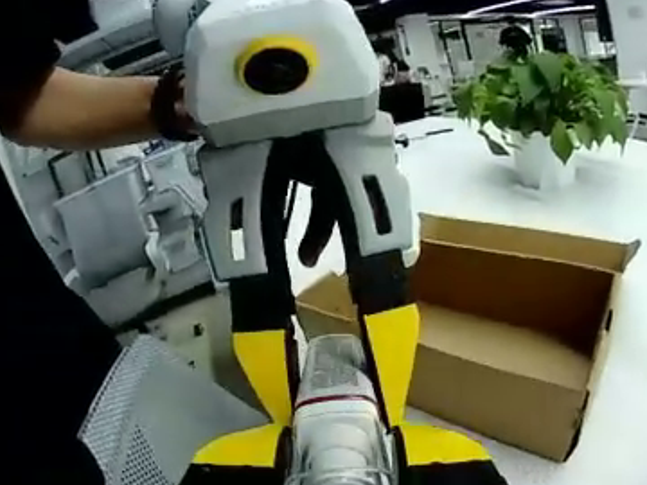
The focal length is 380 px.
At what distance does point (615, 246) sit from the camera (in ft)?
1.233

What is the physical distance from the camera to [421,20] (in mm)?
5042

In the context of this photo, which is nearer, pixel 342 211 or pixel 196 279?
pixel 342 211

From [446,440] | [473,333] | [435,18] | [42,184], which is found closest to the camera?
[446,440]

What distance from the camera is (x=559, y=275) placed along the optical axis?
31.5cm

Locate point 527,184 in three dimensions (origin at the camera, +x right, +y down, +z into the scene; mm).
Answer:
(429, -128, 713)

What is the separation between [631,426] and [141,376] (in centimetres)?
39.8

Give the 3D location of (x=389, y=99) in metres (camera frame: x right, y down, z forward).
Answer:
(0.518, -1.157, 2.875)

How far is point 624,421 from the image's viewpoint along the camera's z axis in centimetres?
21.7

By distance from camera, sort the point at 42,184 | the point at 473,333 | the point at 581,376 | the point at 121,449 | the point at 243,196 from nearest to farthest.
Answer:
the point at 243,196 < the point at 121,449 < the point at 581,376 < the point at 473,333 < the point at 42,184

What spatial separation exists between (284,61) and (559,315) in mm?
357

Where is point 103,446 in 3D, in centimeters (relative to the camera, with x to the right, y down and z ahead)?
(-13.8, 12.3, 18.0)

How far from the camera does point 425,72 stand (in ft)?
17.433

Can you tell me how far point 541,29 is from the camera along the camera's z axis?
442.2cm

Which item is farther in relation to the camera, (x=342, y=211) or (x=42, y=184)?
(x=42, y=184)

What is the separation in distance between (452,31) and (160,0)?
20.332 feet

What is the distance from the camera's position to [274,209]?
0.161 m

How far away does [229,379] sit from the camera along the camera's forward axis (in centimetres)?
162.1

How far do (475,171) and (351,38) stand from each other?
2.832 ft

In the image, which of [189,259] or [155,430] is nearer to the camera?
[155,430]

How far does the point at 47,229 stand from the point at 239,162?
93.66 inches

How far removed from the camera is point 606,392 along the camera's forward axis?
0.828 ft

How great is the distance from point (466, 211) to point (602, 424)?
509mm
